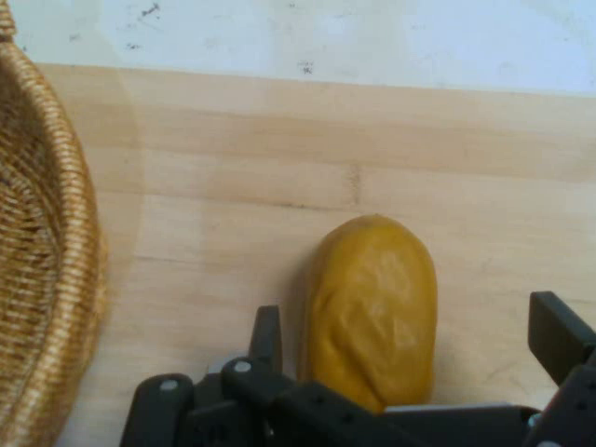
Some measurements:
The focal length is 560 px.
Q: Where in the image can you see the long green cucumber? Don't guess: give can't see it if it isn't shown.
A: can't see it
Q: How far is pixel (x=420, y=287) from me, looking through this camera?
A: Pixel (x=420, y=287) sits about 21.3 centimeters away.
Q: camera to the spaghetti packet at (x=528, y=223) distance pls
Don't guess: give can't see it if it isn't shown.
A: can't see it
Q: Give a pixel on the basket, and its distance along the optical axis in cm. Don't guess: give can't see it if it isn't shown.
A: (x=42, y=280), 26.3 centimeters
